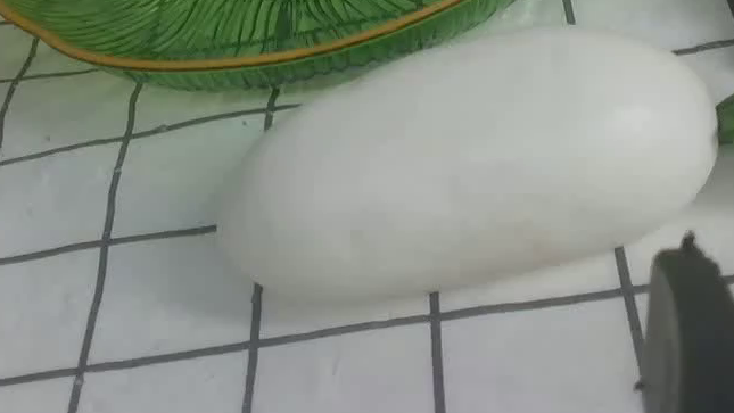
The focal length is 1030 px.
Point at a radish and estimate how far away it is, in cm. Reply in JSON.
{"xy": [470, 159], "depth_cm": 23.2}
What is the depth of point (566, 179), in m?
0.230
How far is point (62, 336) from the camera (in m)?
0.280
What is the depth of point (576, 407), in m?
0.231
